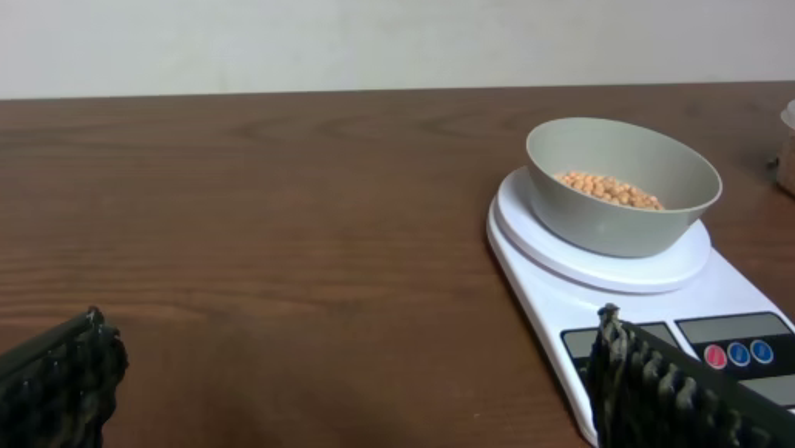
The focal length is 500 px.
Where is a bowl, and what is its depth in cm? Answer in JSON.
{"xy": [601, 147], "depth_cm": 37.7}
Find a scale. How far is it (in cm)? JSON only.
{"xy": [681, 292], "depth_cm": 30.9}
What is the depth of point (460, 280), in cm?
34.6
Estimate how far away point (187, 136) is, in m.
0.51
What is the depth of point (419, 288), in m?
0.34
